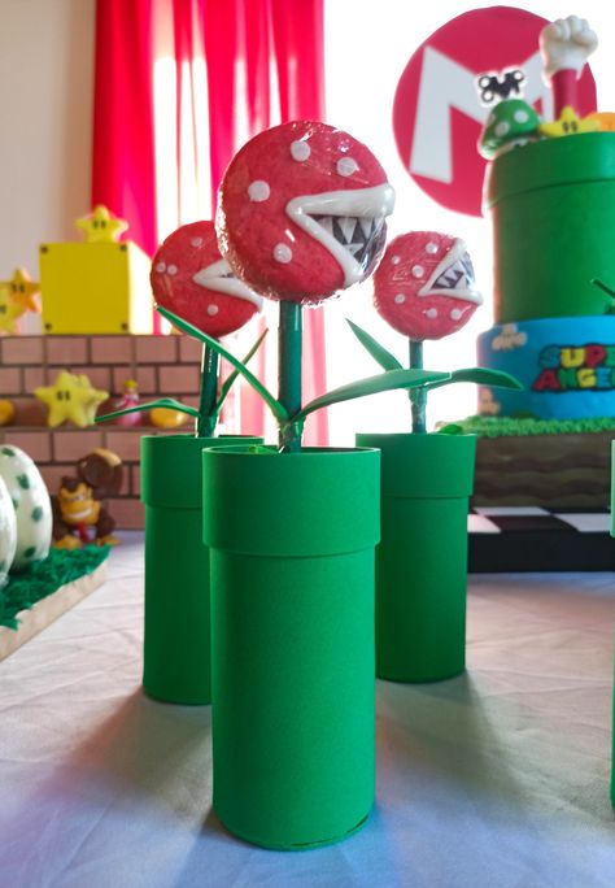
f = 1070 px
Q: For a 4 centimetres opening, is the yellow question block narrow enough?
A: No.
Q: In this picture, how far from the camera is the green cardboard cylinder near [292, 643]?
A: 35.5 centimetres.
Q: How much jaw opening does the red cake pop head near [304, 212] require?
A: 6.0 centimetres.
